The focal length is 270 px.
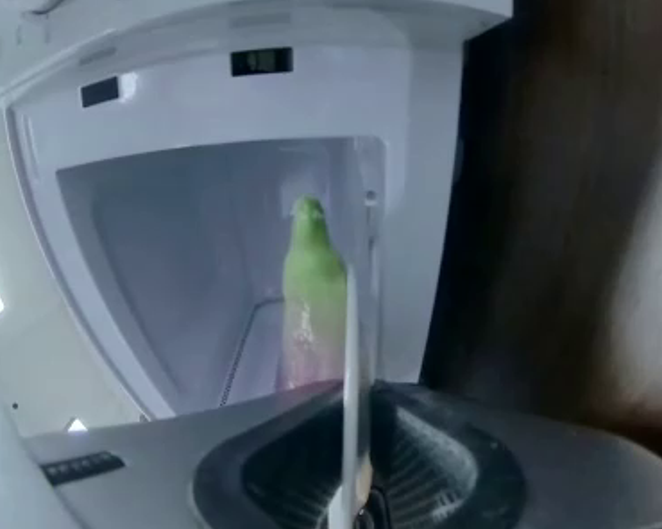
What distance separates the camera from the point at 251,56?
0.09 metres

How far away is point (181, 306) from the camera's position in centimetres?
25.2

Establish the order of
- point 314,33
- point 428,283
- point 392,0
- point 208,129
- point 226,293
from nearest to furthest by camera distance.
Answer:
point 392,0 < point 314,33 < point 208,129 < point 428,283 < point 226,293

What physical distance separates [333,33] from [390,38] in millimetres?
21

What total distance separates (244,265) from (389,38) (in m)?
0.39

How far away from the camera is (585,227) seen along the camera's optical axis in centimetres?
6.0

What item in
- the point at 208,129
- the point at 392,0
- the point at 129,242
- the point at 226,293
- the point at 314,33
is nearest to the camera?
the point at 392,0

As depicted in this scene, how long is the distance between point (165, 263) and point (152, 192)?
6.4 cm

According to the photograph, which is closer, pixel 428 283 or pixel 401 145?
pixel 401 145

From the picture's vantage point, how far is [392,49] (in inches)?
3.25

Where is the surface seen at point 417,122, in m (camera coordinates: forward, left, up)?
(0.098, -0.035, 0.058)

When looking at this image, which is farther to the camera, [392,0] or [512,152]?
[512,152]

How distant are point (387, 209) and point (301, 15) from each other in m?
0.08

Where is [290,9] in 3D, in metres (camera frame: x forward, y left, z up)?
(0.063, 0.015, 0.078)

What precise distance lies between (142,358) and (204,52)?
8.02 inches

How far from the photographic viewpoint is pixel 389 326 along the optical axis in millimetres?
157

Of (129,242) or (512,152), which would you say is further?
(129,242)

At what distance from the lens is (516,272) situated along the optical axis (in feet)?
0.32

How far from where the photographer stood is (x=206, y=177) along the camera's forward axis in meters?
0.31

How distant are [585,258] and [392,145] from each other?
0.270ft

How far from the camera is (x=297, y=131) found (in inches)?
3.98

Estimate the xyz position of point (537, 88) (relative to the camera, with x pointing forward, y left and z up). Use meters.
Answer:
(0.067, -0.072, 0.062)

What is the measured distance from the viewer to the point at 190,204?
27.5cm
